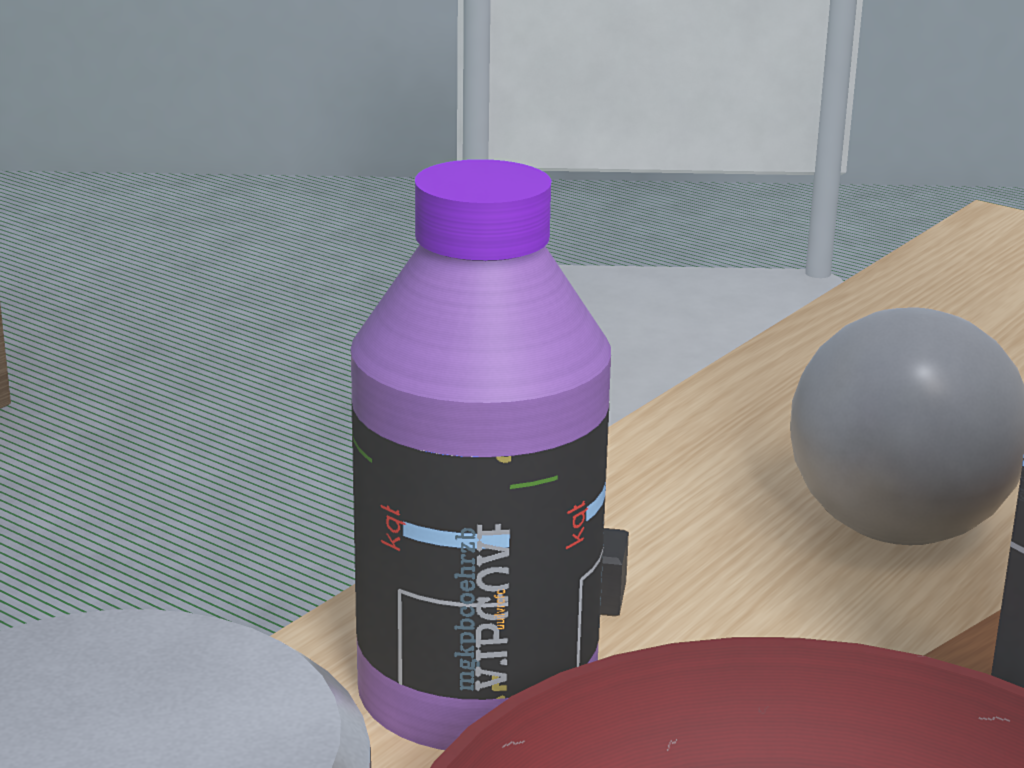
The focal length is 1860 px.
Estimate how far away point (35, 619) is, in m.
2.235
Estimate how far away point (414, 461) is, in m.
0.407
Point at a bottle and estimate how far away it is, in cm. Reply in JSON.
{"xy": [476, 460], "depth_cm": 40.3}
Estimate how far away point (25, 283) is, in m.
3.216
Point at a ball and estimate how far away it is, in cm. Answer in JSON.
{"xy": [909, 426], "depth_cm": 49.0}
